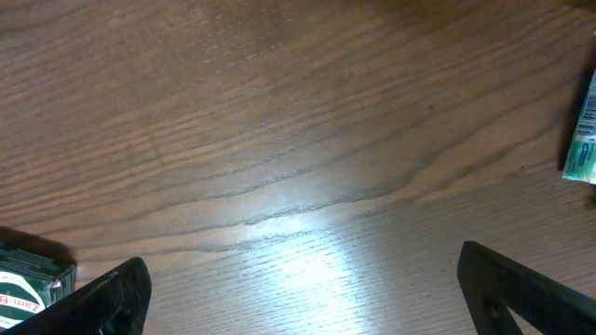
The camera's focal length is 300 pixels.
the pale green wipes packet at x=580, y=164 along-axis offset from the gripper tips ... 10.9 cm
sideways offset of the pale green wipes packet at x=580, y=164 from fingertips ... Right: 18.6 cm
